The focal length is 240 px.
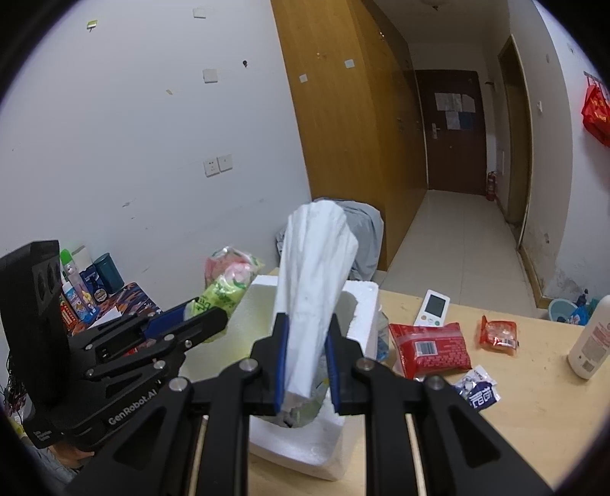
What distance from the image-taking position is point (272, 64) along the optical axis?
1.177 m

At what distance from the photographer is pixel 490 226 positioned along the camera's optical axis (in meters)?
2.023

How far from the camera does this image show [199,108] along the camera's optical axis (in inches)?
35.66

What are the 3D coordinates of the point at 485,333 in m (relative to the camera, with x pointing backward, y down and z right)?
(-0.276, 0.116, 0.284)

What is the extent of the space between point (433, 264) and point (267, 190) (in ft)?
4.555

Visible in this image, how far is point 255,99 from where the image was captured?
1162mm

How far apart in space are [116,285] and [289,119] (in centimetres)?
146.3

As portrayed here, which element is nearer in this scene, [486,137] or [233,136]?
[233,136]

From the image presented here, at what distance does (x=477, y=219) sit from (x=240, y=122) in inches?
104.78

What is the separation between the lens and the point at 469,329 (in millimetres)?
313

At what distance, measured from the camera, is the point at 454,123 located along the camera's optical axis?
8.423 ft

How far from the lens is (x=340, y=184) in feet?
5.248

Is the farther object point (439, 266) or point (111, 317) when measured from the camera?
point (439, 266)

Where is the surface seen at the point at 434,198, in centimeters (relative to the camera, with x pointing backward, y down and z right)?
(-298.1, -89.8, 189.0)

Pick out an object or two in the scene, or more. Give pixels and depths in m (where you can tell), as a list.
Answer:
- lotion bottle (592,340)
- green pack (224,286): 0.163 m
- red snack bag (426,343): 0.260 m
- small red packet (498,334): 0.262 m
- blue-white sachet (476,391): 0.206 m
- folded white cloth (312,274): 0.109 m

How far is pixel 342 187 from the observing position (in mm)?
1602

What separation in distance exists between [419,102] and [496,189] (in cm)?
175.7

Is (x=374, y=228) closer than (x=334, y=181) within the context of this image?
Yes
